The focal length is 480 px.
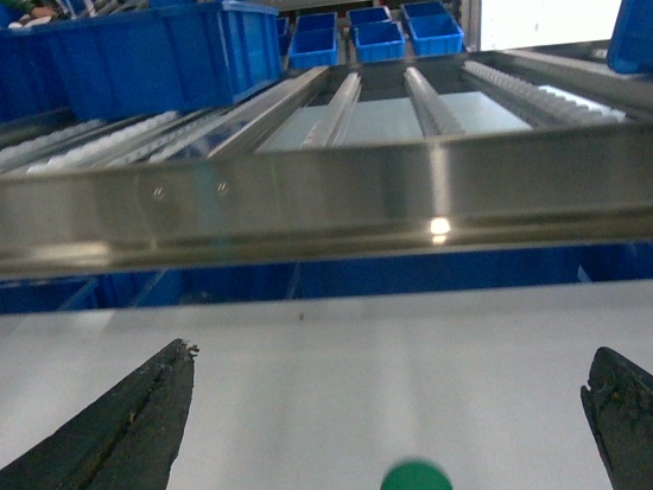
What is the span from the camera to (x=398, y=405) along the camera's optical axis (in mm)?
375

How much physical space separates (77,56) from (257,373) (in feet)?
2.452

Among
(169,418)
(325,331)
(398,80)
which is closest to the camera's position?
(169,418)

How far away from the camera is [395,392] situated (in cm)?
38.5

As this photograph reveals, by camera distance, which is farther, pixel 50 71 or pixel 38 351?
pixel 50 71

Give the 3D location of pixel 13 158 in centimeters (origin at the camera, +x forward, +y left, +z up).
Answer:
(71.3, 45.8, 12.7)

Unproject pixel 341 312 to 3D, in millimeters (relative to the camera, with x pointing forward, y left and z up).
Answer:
(475, -15, -68)

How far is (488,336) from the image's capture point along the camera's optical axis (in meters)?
0.422

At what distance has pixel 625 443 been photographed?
3.33 inches

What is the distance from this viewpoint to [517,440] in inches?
13.16

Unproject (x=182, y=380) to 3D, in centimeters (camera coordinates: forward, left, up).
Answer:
(9.3, 2.8, -2.6)

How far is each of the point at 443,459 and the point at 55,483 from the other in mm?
316

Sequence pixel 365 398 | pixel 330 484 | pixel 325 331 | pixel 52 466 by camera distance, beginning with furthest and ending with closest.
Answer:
pixel 325 331 > pixel 365 398 > pixel 330 484 > pixel 52 466

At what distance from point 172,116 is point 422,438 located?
72.8cm

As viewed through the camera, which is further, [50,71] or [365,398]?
[50,71]

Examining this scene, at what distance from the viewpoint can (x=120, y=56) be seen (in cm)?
86.7

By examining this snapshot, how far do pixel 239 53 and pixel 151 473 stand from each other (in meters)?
0.937

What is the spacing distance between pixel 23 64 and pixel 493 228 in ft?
3.024

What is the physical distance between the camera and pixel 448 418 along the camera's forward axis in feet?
1.175

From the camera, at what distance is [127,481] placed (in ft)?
0.252

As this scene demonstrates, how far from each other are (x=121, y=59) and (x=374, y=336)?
0.728m

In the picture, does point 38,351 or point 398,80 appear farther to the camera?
point 398,80

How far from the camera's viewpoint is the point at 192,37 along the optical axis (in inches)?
33.06
